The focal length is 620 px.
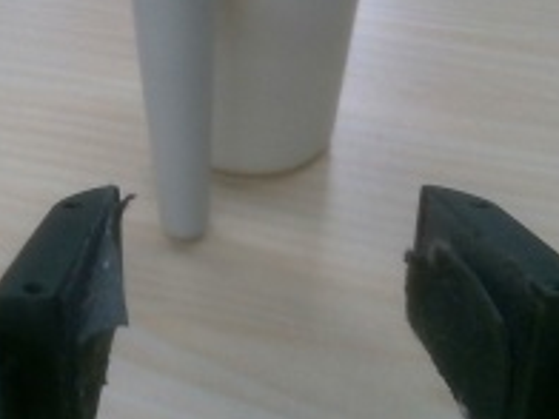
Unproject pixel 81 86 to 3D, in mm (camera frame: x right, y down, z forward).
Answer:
(-93, -58, 282)

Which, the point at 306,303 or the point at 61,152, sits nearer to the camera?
the point at 306,303

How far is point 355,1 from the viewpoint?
8.32 inches

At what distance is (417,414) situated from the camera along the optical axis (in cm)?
17.8

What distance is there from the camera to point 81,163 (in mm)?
243

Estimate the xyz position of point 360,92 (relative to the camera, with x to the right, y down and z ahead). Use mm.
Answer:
(37, -55, 293)

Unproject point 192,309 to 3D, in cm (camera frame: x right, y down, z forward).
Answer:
(-2.8, 3.2, 19.7)

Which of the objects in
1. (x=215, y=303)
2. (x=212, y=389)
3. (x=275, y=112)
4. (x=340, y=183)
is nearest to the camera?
(x=212, y=389)

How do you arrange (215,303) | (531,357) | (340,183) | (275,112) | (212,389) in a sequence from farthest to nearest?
(340,183) > (275,112) > (215,303) > (212,389) > (531,357)

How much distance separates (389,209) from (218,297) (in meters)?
0.076

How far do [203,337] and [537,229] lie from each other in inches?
5.05

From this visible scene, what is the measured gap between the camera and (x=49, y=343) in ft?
0.222

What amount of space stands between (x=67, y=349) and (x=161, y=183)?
0.437 ft

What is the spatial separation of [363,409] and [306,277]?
0.048 m

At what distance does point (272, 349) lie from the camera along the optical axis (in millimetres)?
188

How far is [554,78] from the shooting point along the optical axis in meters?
0.313

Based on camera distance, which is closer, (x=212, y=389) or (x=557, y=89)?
(x=212, y=389)

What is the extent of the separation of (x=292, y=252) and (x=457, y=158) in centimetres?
8.9

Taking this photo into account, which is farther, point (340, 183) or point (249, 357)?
point (340, 183)

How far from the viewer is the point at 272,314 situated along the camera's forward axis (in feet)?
0.648

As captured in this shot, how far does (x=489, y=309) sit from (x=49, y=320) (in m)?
0.053

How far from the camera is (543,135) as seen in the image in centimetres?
27.6

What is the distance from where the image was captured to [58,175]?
237 millimetres
